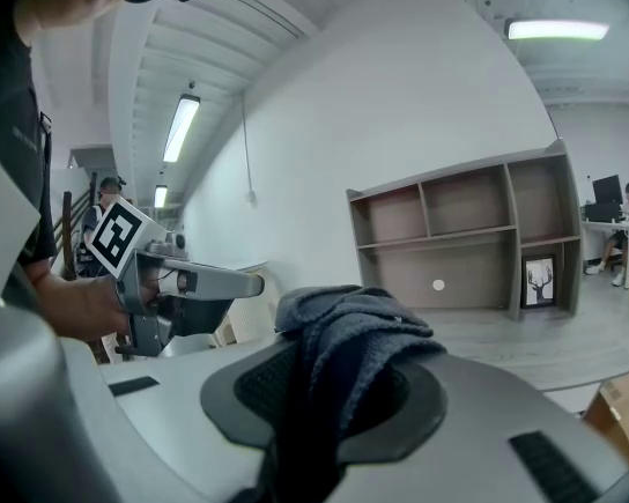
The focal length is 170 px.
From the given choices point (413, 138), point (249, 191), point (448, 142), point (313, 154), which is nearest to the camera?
point (448, 142)

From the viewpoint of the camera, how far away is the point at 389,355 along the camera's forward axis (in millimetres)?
67

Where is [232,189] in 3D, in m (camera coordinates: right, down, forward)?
(-0.898, -0.675, 1.775)

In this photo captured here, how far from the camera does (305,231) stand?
45.33 inches

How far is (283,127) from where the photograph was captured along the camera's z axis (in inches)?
45.51

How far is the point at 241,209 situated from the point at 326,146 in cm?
113.1

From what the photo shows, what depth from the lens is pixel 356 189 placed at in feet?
2.841

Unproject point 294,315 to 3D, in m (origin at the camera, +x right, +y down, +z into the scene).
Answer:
(-0.012, 0.037, 0.098)

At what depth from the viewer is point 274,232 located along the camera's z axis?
1.378 metres

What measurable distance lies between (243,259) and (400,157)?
5.520 ft

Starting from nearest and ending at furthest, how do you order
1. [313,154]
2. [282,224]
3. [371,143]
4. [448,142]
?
[448,142] < [371,143] < [313,154] < [282,224]

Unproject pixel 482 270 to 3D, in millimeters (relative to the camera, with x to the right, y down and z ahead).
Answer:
(683, 81, 531)

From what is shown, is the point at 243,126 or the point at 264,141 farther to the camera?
the point at 243,126

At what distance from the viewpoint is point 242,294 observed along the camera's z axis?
0.177 meters

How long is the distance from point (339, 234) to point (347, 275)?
24.6 centimetres

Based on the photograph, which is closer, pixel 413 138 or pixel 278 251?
pixel 413 138

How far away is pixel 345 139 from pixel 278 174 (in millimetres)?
600

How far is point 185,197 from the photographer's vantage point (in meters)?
3.462

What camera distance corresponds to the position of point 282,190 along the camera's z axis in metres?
1.246

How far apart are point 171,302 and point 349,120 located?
107.5 cm

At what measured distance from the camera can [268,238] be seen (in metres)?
1.445

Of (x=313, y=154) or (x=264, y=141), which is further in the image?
(x=264, y=141)

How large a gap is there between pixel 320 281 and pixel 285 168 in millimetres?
847
